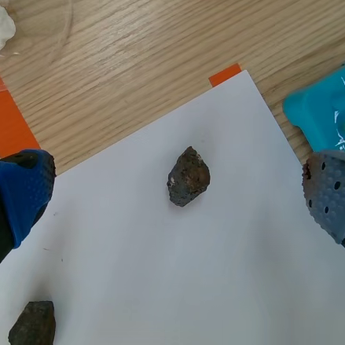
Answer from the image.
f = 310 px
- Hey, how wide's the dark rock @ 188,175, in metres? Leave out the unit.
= 0.025
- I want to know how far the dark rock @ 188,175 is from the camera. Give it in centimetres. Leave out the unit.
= 14.5
